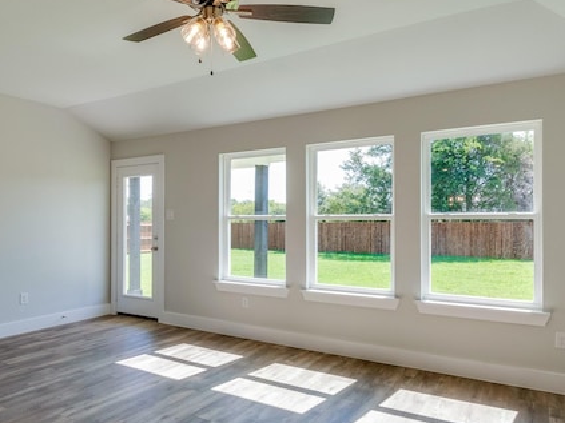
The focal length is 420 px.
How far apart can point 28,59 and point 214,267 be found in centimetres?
275

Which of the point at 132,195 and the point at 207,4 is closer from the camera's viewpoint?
the point at 207,4

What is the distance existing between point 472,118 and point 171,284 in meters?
3.86

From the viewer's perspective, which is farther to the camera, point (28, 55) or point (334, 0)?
point (28, 55)

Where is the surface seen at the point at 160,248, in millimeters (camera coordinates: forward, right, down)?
(5371, -1575, 489)

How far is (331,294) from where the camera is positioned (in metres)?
4.11

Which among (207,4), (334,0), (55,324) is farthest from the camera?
(55,324)

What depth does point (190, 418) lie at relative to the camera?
2.72m

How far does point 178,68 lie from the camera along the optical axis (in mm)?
3839

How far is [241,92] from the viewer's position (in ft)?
13.7

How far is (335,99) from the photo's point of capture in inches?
158

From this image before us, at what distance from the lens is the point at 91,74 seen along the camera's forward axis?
4010mm

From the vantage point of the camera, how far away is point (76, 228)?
211 inches

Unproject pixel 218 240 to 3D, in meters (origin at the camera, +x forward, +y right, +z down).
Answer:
(4.91, -0.76, 0.35)

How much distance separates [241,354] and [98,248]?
2.79m

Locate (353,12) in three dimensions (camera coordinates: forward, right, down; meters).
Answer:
(2.76, 0.46, -1.29)

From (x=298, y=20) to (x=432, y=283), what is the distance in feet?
8.37

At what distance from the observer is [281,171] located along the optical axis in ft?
15.1

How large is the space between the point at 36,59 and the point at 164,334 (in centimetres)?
305

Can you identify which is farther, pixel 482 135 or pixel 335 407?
pixel 482 135

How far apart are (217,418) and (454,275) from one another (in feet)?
7.53

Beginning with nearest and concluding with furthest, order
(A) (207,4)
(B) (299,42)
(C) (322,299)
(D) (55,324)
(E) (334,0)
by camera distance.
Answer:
(A) (207,4), (E) (334,0), (B) (299,42), (C) (322,299), (D) (55,324)

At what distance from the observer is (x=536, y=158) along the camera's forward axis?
3365mm
